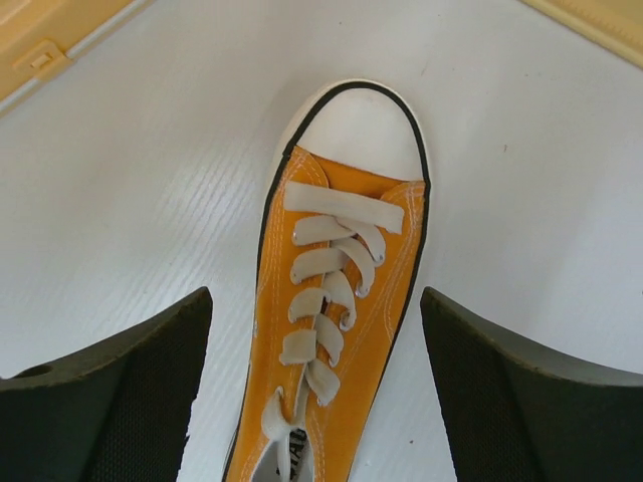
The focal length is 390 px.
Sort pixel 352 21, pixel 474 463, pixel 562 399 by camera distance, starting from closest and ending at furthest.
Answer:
pixel 562 399 < pixel 474 463 < pixel 352 21

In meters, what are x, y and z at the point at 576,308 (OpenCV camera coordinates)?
(0.148, 0.039, 0.225)

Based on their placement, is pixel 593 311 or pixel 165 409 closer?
pixel 165 409

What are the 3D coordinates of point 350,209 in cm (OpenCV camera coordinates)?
(1.3, -1.4, 17.3)

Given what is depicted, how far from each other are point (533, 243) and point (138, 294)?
227 millimetres

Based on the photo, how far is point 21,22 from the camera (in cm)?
17.9

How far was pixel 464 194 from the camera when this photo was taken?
0.22 meters

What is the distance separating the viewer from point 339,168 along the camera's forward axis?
17.6 cm

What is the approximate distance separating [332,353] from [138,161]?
0.495 feet

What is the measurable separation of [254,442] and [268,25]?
0.699 ft

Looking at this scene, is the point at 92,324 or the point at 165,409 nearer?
the point at 165,409

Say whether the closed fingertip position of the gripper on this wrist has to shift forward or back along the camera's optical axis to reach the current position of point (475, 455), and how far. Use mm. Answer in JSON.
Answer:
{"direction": "back", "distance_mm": 51}

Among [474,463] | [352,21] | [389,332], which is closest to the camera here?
[474,463]

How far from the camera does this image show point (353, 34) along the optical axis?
0.22 m

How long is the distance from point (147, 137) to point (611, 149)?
26.3 centimetres

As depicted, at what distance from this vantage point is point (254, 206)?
22.1 centimetres

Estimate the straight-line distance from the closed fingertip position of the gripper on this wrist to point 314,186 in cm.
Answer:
5.0

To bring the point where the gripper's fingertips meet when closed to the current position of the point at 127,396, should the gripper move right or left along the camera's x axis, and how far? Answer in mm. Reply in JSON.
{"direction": "left", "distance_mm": 40}

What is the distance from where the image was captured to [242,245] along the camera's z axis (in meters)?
0.22

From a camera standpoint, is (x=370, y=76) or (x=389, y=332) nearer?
(x=389, y=332)

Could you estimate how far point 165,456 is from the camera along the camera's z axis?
0.10m

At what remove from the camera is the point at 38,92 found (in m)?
0.22

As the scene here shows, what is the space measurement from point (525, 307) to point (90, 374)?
22.1 centimetres

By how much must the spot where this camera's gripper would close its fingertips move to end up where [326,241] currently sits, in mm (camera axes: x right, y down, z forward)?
(5, -21, 21)

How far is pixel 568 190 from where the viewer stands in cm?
22.2

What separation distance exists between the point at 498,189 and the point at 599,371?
0.541 feet

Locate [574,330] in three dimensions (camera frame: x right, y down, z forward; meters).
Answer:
(0.147, 0.051, 0.225)
